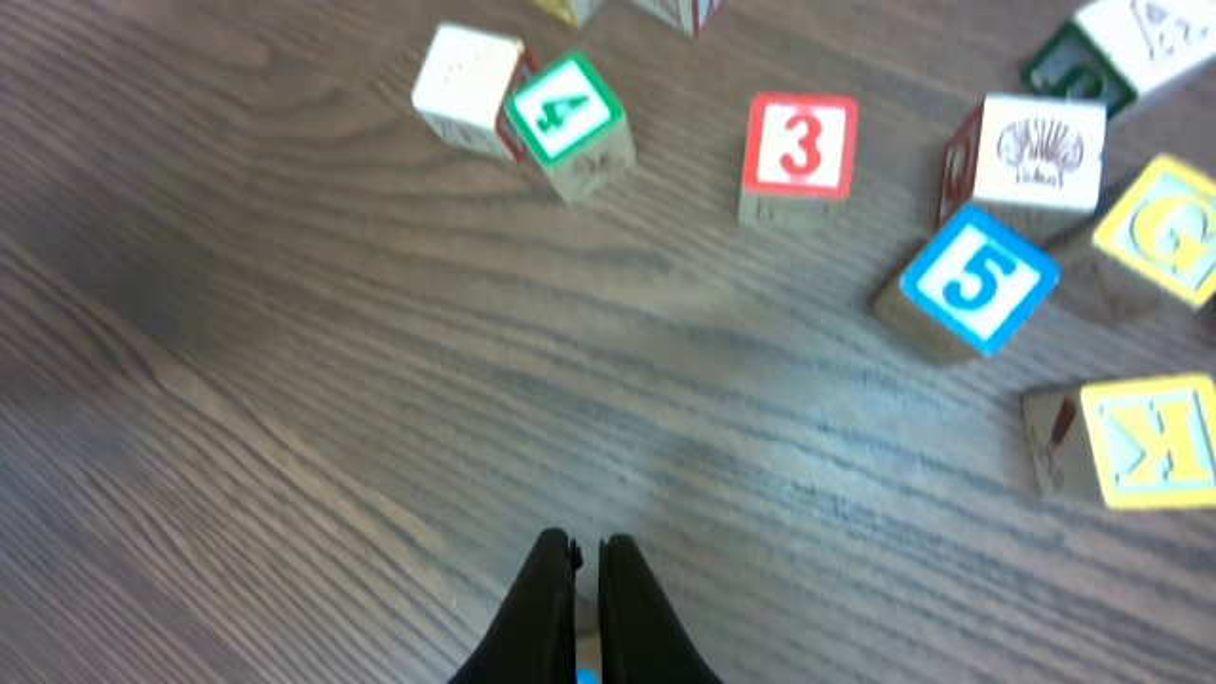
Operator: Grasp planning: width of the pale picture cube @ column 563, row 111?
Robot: Just about 3.1 cm.
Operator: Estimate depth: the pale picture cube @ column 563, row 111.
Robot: Roughly 18.8 cm from the viewpoint.
